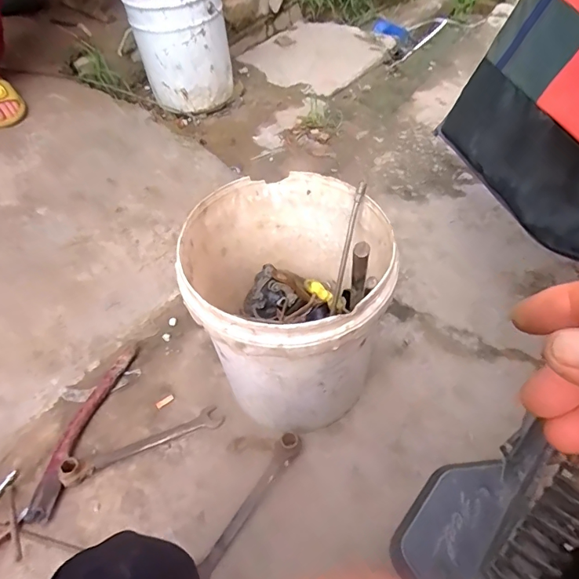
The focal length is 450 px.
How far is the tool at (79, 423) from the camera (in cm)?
80.7
